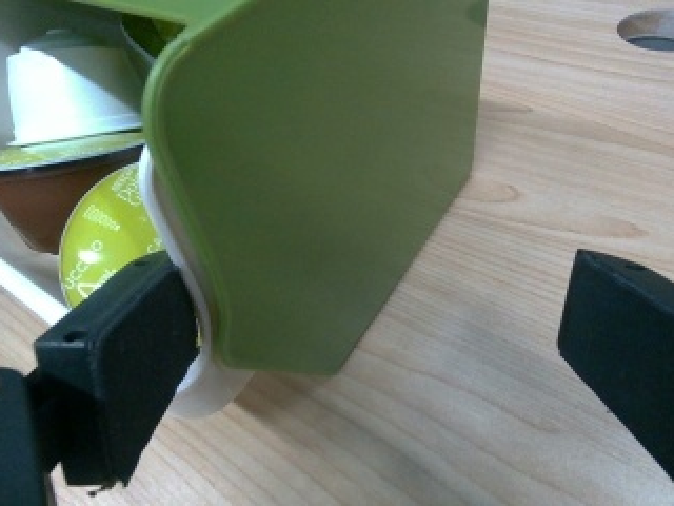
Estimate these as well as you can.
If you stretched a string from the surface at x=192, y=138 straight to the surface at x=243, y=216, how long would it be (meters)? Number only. 0.022
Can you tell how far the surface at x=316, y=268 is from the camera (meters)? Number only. 0.125
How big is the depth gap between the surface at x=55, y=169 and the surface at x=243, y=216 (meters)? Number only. 0.030
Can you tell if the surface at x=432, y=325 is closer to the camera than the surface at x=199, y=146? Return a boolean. false
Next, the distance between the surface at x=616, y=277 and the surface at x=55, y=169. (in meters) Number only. 0.134
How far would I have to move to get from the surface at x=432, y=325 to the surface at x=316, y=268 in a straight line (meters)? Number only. 0.070
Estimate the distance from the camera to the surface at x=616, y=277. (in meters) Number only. 0.081
